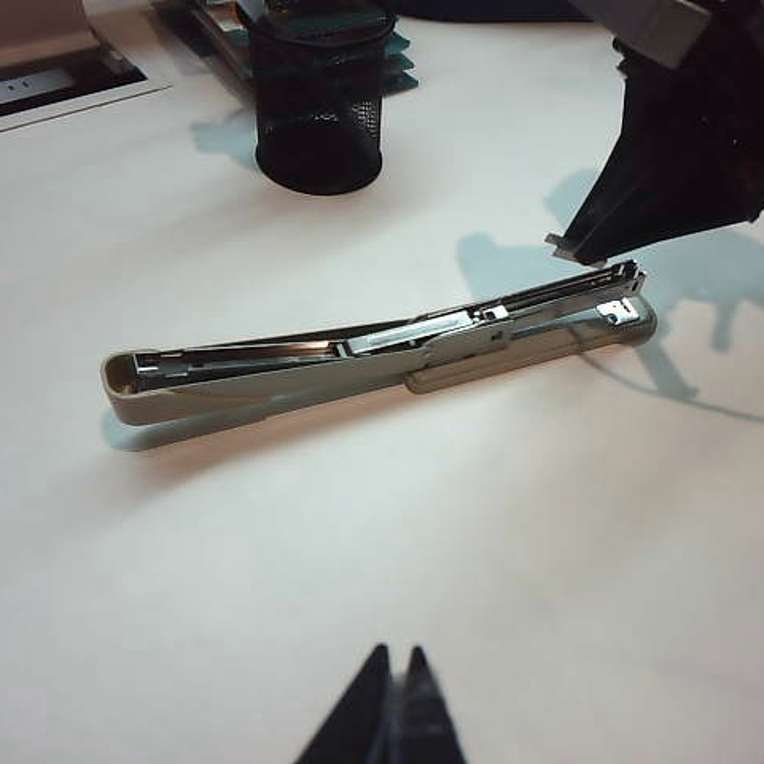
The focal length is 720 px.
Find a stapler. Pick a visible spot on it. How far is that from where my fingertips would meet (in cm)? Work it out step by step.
Where the fingertips would meet: at (396, 673), depth ≈ 9.5 cm
Stapler: at (374, 343), depth ≈ 35.6 cm
Forward = object depth - fingertip depth = 35.6 - 9.5 = 26.1 cm
Right of the fingertips ≈ -3.6 cm
Down from the fingertips ≈ -5.8 cm
Distance = sqrt(forward^2 + right^2 + down^2) = sqrt(26.1^2 + (-3.6)^2 + (-5.8)^2) = 27.0 cm
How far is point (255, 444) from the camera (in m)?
0.344
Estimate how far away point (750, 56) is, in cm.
30.8
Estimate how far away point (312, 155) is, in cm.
47.4
